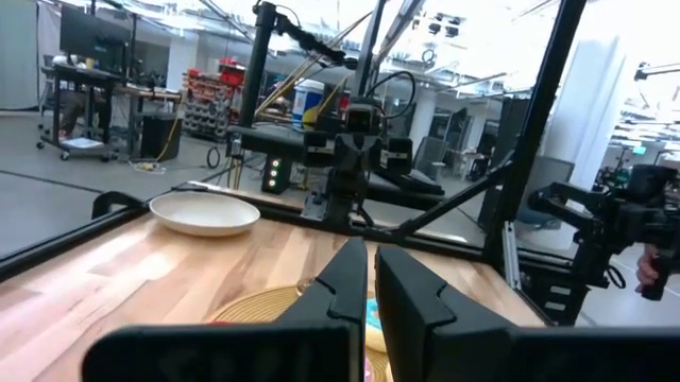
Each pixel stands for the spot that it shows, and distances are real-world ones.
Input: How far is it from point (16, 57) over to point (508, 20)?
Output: 582.6 cm.
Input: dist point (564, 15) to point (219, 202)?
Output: 77.5 cm.
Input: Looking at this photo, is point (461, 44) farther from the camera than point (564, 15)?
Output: Yes.
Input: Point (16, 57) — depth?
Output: 389.0 cm.
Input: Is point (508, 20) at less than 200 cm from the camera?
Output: No.
